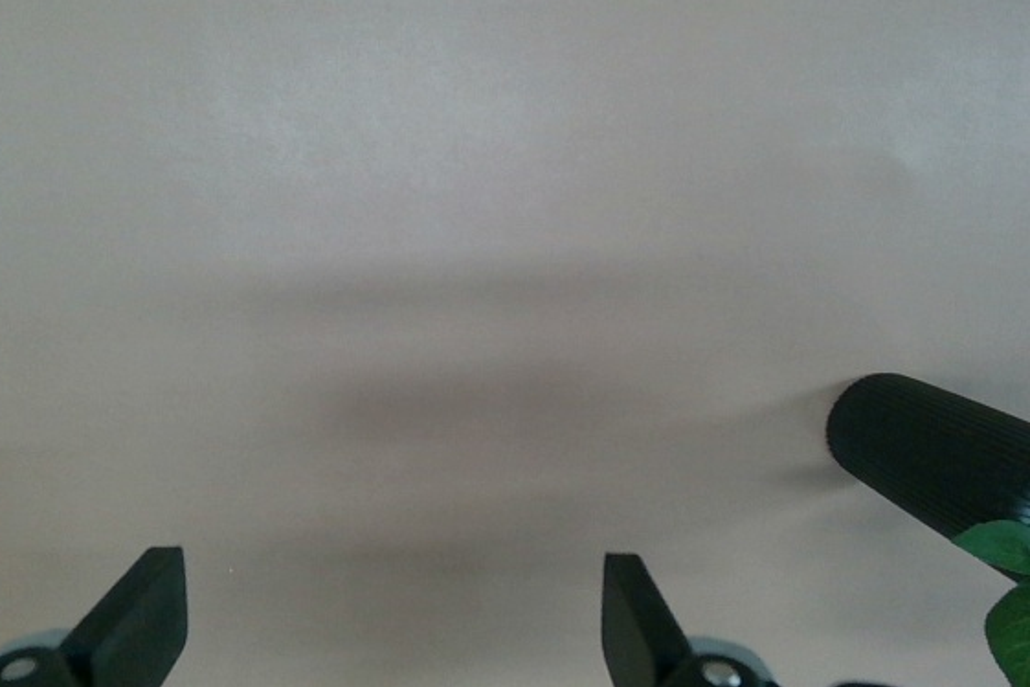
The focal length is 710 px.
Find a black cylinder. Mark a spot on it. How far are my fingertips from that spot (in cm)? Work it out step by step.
Where the fingertips would meet: pixel (400, 566), depth ≈ 16.4 cm
Black cylinder: pixel (946, 456), depth ≈ 47.0 cm
Ahead = object depth − fingertip depth = 47.0 − 16.4 = 30.6 cm
Right of the fingertips ≈ 34.4 cm
Down from the fingertips ≈ 3.9 cm
Total distance = √(ahead² + right² + down²) = √(30.6² + 34.4² + 3.9²) = 46.2 cm
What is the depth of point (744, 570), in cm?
62.0
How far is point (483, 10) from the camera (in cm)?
52.8
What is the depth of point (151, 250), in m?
0.543
